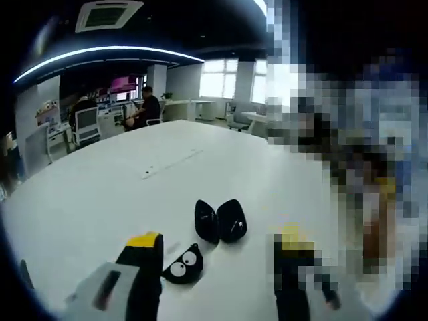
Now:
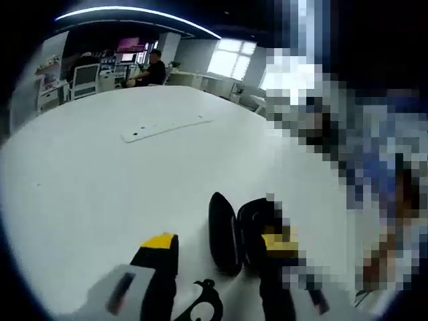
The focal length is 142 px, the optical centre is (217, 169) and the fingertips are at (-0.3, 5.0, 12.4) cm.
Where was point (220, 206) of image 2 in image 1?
[202, 208]
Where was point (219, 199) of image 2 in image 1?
[201, 204]
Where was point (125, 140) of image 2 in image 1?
[139, 178]
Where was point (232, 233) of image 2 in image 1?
[212, 222]
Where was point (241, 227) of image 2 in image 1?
[219, 218]
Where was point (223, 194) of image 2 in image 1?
[204, 201]
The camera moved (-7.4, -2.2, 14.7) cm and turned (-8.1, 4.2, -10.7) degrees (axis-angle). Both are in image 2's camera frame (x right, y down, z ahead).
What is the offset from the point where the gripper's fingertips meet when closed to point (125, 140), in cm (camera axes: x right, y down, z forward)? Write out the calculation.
Match in image 1: (139, 178)
Lens distortion: too large to triangulate
Depth by eye ≈ 23.9 cm
Right of the camera ≈ -18.7 cm
Down from the camera ≈ -5.9 cm
From the fingertips = (right, down, depth) - fingertips = (-18.7, -5.9, 23.9) - (-0.3, 5.0, 12.4) = (-18.4, -10.9, 11.5) cm
Between the fingers? no
